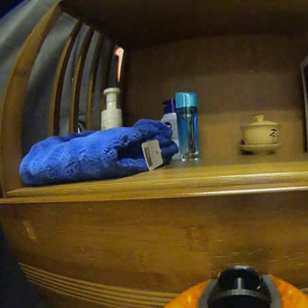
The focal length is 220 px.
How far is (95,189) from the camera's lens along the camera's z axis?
0.175m

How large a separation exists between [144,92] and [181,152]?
255mm

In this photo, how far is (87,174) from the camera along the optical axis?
0.712 ft

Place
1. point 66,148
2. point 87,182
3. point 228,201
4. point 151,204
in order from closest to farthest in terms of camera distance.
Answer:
point 228,201 → point 151,204 → point 87,182 → point 66,148

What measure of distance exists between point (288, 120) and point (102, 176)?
44.9 cm

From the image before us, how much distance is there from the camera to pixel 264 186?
0.410ft

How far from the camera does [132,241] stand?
15.8cm

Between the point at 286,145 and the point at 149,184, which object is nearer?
the point at 149,184

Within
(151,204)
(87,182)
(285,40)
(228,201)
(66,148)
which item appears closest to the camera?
(228,201)

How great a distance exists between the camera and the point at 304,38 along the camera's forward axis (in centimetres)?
42.7

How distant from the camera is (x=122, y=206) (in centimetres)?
16.1

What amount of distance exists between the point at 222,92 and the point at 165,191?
0.440 meters

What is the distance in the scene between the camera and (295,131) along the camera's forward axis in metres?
0.446

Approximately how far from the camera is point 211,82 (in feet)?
1.707

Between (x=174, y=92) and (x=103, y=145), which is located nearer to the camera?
(x=103, y=145)

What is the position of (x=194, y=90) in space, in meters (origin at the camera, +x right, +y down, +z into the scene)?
(0.090, -0.186, 0.536)

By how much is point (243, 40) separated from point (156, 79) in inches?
10.10

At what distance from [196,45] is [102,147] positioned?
48.4cm

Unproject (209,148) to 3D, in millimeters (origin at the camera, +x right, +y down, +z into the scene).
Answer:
(131, -17, 524)

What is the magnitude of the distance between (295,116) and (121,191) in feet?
1.546

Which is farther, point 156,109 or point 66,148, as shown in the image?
point 156,109

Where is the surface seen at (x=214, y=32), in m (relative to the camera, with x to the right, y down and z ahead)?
(0.116, -0.387, 0.504)

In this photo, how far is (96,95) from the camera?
0.460 meters
